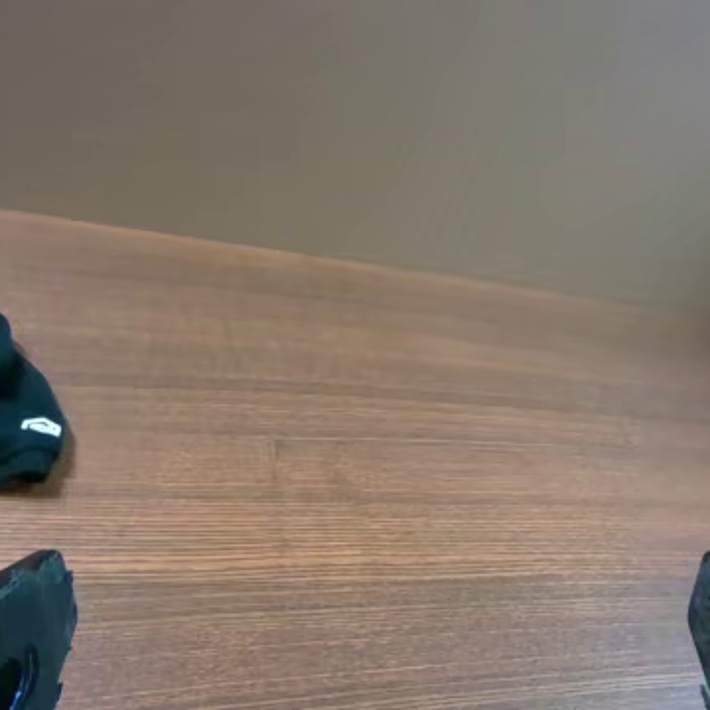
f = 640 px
How far does the white logo at (46, 426) lie from the point of view of this shot?
313 millimeters.
Would the gripper have to move left or right to meet the white logo at (46, 426)?
Left.
